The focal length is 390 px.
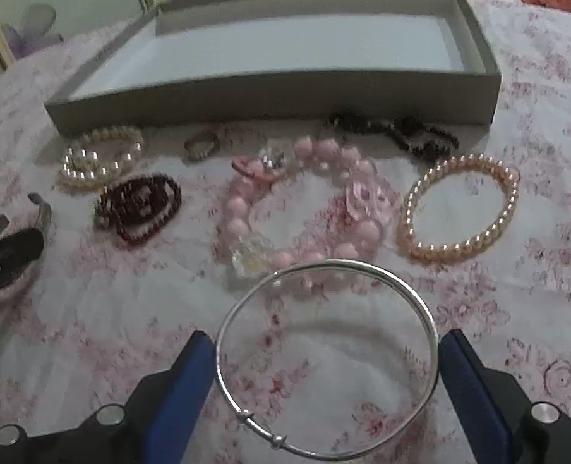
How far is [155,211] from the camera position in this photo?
19.5 cm

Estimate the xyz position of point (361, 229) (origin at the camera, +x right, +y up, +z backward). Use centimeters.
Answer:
(3.2, 0.1, -15.9)

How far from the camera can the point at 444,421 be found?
0.109 metres

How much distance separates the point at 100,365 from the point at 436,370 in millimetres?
134

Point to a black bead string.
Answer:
[407, 132]

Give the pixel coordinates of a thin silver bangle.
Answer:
[230,315]

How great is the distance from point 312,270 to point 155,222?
0.089 m

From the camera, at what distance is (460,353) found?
3.66 inches

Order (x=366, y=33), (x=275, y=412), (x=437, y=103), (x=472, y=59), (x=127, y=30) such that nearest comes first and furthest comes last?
(x=275, y=412) < (x=437, y=103) < (x=472, y=59) < (x=366, y=33) < (x=127, y=30)

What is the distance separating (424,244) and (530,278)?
48 millimetres

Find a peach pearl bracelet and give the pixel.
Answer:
(460, 208)

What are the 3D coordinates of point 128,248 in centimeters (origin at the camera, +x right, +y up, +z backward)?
(-8.0, -0.8, -18.6)

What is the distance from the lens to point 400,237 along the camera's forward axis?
16.0 cm

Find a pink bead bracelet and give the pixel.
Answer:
(306, 208)

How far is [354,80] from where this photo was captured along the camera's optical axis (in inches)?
7.62

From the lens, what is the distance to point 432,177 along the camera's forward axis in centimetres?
17.6

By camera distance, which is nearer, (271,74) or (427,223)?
(427,223)

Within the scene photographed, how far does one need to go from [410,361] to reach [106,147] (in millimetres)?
239

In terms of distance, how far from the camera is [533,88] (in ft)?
0.706

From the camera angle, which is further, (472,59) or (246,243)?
(472,59)

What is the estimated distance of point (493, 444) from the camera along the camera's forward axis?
6.3cm
